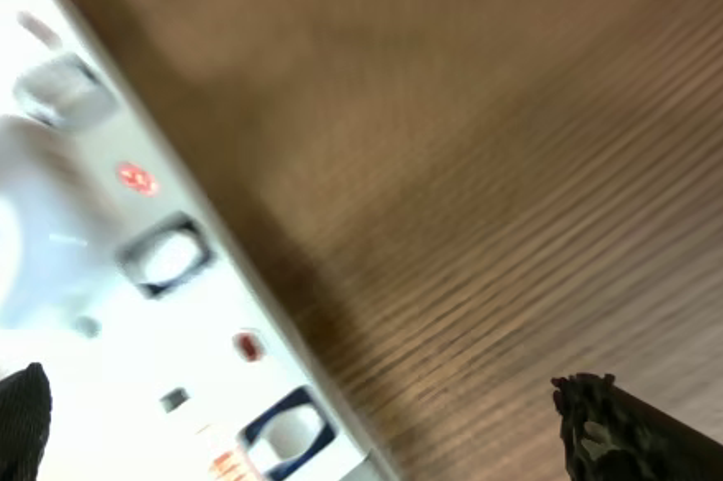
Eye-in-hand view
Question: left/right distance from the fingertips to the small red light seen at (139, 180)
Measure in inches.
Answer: left 1.8

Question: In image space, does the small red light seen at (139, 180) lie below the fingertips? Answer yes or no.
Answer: no

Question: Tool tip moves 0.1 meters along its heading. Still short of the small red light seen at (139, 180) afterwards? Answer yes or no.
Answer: no

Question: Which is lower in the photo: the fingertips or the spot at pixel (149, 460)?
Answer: the spot at pixel (149, 460)

